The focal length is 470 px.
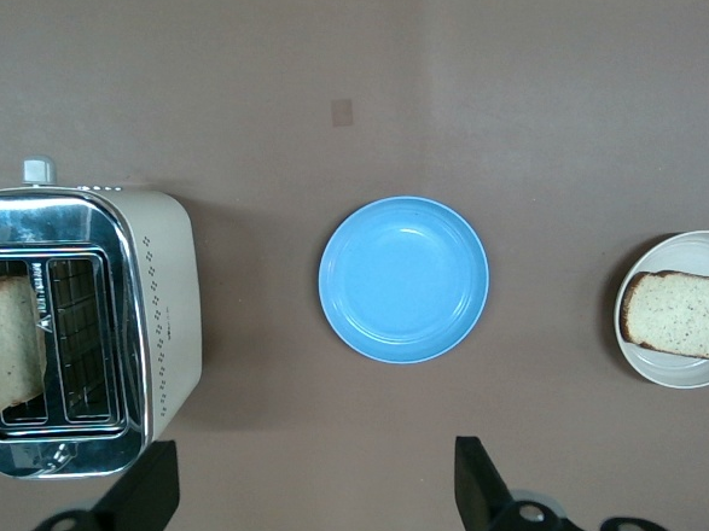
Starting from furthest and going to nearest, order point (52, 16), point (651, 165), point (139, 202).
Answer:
point (651, 165), point (52, 16), point (139, 202)

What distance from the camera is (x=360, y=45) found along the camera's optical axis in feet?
1.724

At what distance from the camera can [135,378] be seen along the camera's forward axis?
388 millimetres

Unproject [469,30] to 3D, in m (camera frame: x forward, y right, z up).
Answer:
(0.529, 0.129, 0.265)

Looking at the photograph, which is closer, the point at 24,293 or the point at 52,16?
the point at 24,293

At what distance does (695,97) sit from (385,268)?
415 millimetres

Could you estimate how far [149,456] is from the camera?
13.5 centimetres

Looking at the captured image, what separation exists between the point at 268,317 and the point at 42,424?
0.250 metres

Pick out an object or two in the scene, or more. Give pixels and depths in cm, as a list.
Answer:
- toast (1, 345): 36.1 cm
- toaster (81, 327): 40.4 cm

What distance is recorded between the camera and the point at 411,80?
1.751 feet

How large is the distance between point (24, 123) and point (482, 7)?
0.530 meters

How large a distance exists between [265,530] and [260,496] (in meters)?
0.050

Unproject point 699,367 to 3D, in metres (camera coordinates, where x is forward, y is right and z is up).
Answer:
(0.586, 0.434, -0.128)

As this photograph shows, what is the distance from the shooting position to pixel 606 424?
1.998 ft

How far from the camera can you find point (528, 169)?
555 millimetres

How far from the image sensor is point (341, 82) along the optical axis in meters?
0.531

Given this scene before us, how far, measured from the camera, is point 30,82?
0.514 metres
